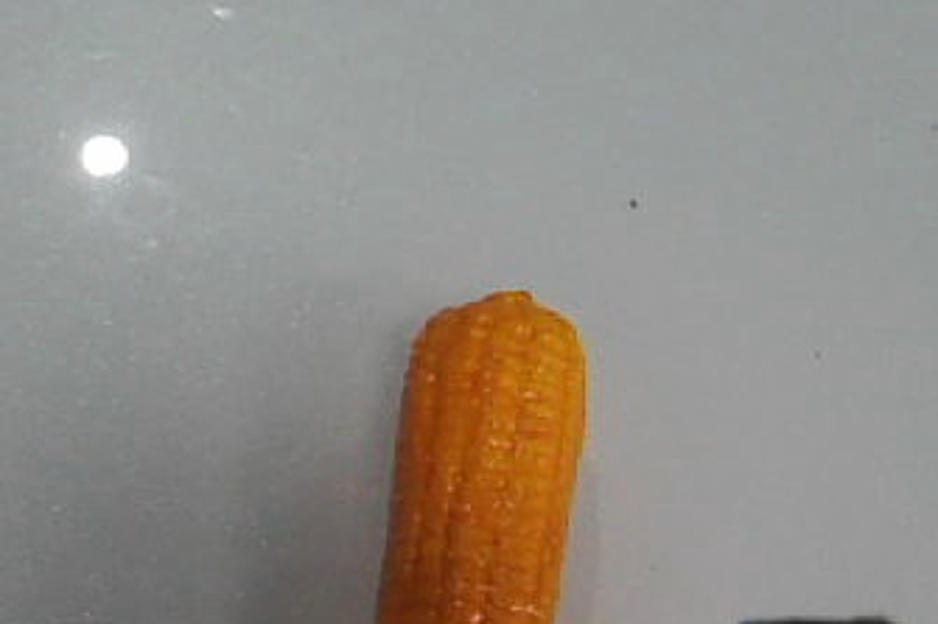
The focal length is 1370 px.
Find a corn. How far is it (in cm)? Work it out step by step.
Pixel: (485, 591)
Edge pixels: (381, 585), (558, 610)
Size in the image = sqrt((558 - 381)^2 + (610 - 585)^2) = 179 px
Physical size ≈ 3.9 cm
Distance = focal length * physical size / size in the image = 1370 * 3.9 / 179 = 29.8 cm
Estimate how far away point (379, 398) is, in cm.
35.7
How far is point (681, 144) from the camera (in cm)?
39.4
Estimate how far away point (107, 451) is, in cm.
34.6
